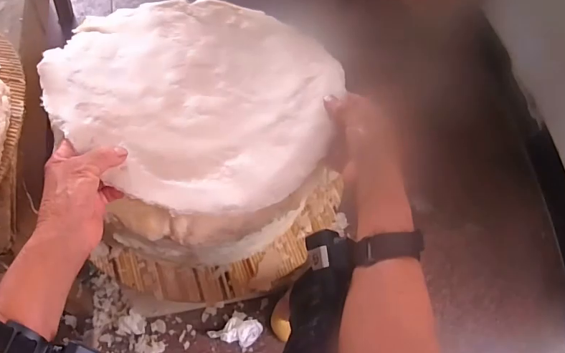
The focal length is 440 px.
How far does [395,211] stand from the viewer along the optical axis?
1.354ft

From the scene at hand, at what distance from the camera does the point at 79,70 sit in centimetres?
42.6

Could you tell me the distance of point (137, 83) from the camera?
0.46 m

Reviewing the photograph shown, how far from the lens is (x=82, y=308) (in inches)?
30.05

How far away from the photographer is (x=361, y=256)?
0.40 meters

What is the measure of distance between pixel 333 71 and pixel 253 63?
0.11 metres

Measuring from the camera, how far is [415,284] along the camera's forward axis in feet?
1.18

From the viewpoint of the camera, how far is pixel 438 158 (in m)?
1.07

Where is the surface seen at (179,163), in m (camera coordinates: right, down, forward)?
(-0.105, -0.014, 0.439)

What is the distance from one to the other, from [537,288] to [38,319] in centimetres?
119.4

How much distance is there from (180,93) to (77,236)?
0.708ft

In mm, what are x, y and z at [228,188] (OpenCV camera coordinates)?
(-55, 13, 446)

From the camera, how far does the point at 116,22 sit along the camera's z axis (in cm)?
51.5

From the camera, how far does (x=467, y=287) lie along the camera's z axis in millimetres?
969

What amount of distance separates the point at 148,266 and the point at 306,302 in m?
0.24

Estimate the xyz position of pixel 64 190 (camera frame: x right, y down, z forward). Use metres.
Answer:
(-0.181, 0.011, 0.334)
